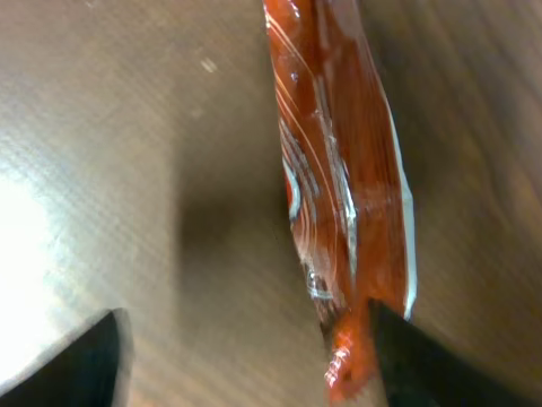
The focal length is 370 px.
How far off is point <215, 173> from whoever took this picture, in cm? 14.3cm
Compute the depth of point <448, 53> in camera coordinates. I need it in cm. 16.9cm
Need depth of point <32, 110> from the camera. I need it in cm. 11.9cm
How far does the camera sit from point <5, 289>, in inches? 4.9in
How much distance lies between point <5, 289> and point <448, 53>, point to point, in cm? 20.6cm
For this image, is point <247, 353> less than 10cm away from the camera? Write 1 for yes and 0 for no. 0
